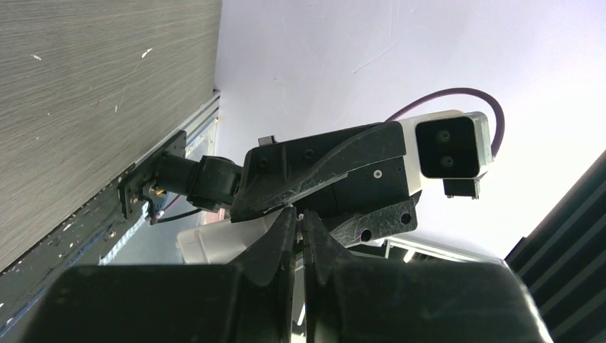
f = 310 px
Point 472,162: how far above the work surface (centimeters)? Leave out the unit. 34.2
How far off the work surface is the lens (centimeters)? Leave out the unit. 23.0
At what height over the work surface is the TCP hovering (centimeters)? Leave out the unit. 23.6
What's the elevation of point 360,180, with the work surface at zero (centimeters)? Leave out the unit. 27.6
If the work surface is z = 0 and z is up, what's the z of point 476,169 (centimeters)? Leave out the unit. 34.6
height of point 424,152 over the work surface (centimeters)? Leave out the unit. 31.8
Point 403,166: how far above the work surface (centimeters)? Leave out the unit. 30.2
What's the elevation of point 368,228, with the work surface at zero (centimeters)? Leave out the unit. 28.4
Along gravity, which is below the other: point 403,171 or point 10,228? point 10,228
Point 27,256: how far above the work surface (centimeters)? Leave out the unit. 0.0
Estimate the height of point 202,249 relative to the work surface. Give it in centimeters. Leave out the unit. 19.8
